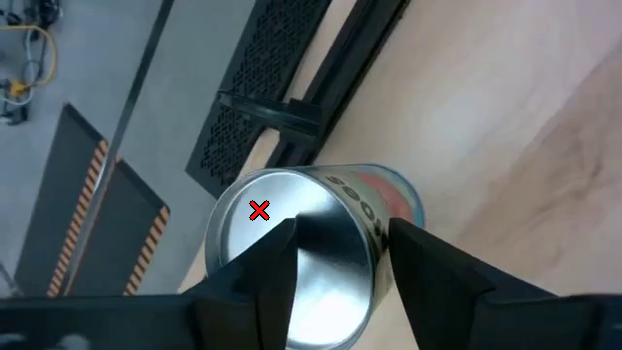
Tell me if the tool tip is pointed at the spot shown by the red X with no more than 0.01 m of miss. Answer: no
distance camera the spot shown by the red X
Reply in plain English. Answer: That's 0.108 m.
